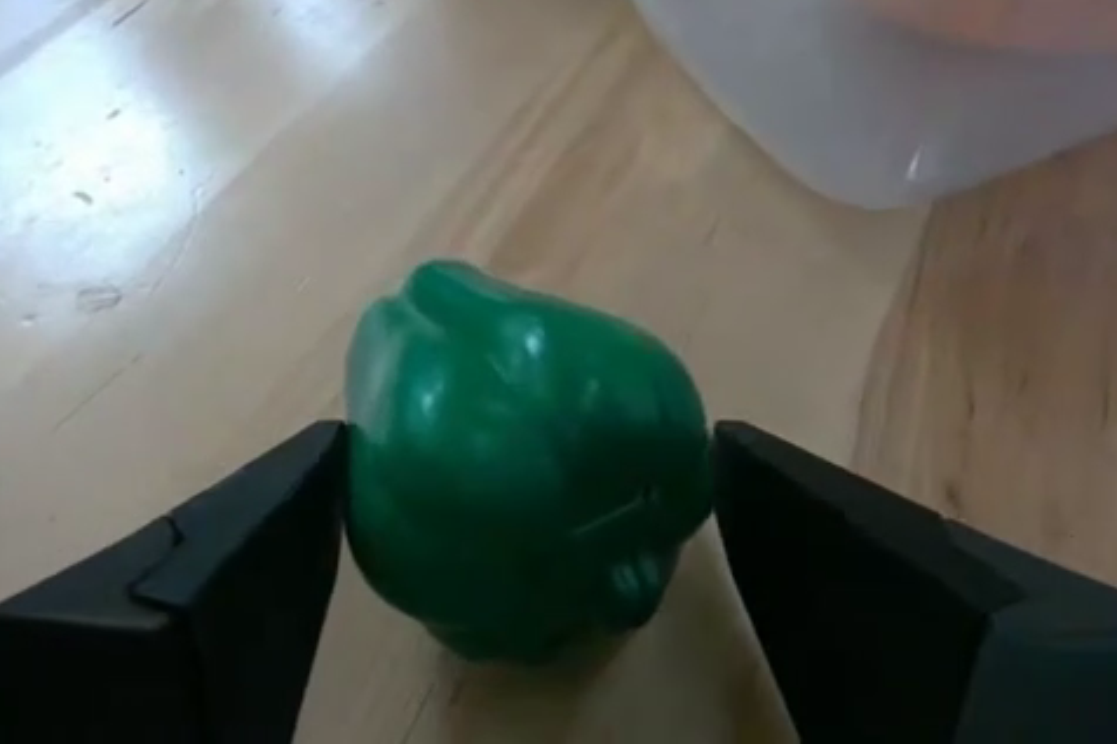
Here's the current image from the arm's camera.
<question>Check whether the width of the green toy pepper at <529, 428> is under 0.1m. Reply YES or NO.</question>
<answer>YES</answer>
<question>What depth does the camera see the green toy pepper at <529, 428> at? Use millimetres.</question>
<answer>84mm</answer>
